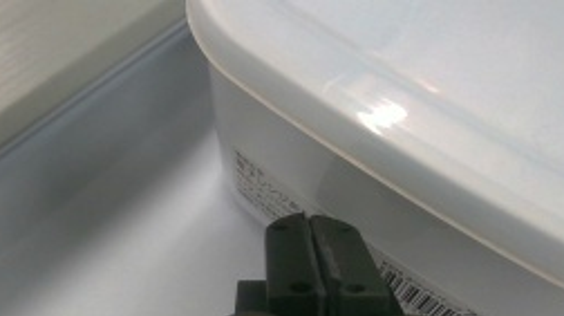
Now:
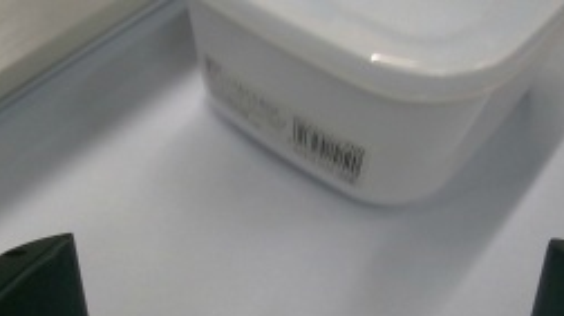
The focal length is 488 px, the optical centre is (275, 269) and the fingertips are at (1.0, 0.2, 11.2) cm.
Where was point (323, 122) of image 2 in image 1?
[435, 282]
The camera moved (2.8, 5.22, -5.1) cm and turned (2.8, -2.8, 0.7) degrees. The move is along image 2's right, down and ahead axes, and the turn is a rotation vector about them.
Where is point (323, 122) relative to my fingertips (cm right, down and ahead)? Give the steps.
Match in image 1: (435, 282)
Lens distortion: small
Without the rotation = (435, 282) rotated by (-2.8, 2.8, -0.7) degrees = (463, 304)
Shift in y = 304 - 122 = 182 px
Pixels from centre = 304 - 269 = 35 px
Depth = (focal length * move down - pixels from centre * move ahead) / shift = (488 * 5.22 - 35 * (-5.1)) / 182 = (2547.36 - (-178.5)) / 182 = 2725.86 / 182 = 15.0 cm
Right of the camera = (x - centre x) * depth / focal length = (323 - 275) * 15.0 / 488 = 1.5 cm
Down from the camera = (y - centre y) * depth / focal length = (122 - 269) * 15.0 / 488 = -4.5 cm
From the fingertips = (right, down, depth) - fingertips = (1.5, -4.5, 15.0) - (1.0, 0.2, 11.2) = (0.5, -4.7, 3.8) cm
Would closing now pinch that exact spot? no
